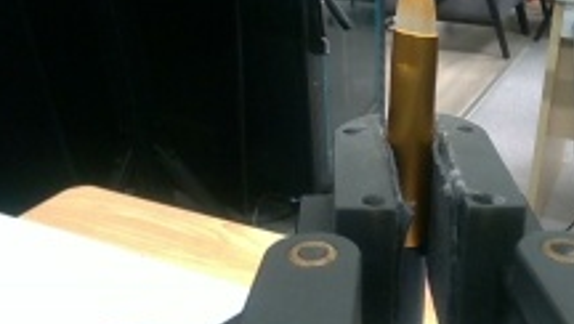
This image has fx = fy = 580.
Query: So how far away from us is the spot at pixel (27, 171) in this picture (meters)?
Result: ~1.420 m
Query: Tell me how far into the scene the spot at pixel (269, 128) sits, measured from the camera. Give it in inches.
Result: ~60.9 in
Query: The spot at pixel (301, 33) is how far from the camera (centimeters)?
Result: ~145.4 cm
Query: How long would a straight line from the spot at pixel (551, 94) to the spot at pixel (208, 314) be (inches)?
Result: ~50.3 in
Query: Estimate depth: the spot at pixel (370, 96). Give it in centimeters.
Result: ~209.4 cm
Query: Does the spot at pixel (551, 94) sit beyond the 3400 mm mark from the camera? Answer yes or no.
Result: No
